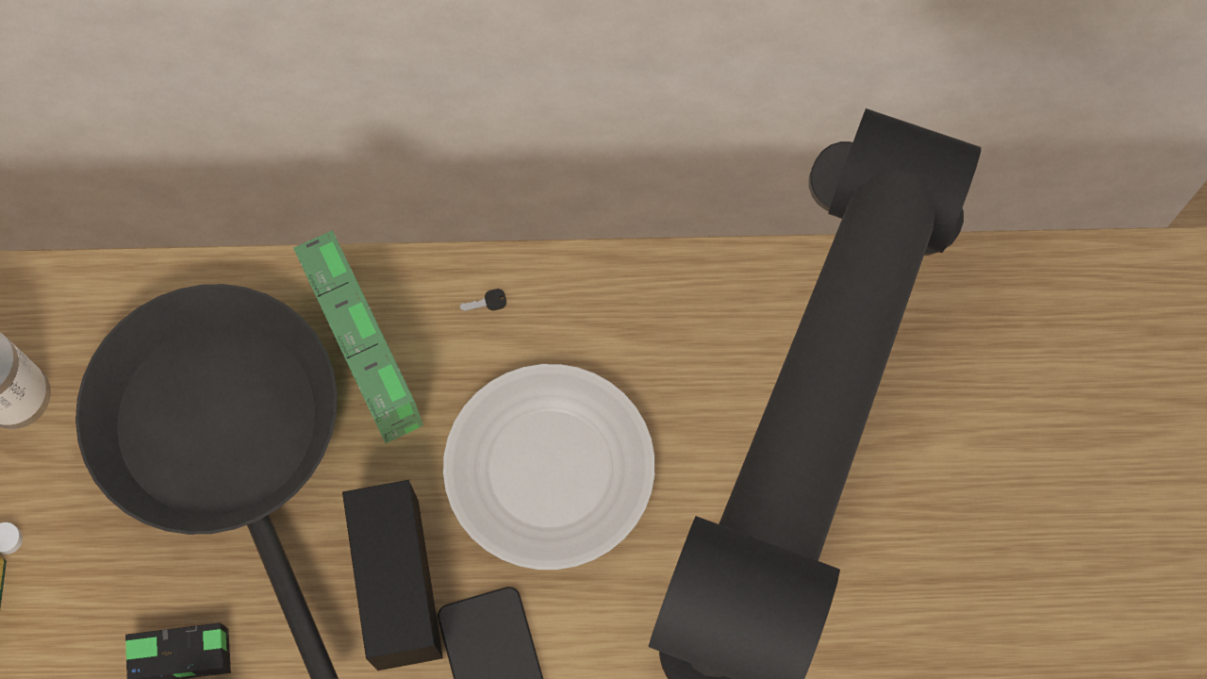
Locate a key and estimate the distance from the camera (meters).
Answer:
(487, 301), 1.624 meters

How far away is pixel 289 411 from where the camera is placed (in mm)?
1588

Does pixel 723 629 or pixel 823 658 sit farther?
pixel 823 658

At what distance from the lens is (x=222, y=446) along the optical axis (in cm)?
157.7

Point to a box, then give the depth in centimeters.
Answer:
(359, 337), 152.5 centimeters

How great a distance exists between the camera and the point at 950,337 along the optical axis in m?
1.617

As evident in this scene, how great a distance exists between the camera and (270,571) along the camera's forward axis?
1.492m

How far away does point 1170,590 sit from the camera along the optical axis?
60.63 inches

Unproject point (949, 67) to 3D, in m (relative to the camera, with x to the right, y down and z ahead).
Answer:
(0.353, -0.278, 1.720)

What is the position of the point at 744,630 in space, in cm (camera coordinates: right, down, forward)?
(7.2, 14.8, 85.6)

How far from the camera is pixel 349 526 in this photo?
4.831 feet

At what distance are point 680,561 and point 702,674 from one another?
2.116ft

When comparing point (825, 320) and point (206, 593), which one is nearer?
point (825, 320)

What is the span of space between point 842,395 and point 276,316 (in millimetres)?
770

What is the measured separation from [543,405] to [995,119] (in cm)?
62.3

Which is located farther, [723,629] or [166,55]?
[166,55]

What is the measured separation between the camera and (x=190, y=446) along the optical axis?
5.175 feet

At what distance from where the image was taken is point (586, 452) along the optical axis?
5.171ft

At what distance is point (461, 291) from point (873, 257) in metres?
0.666
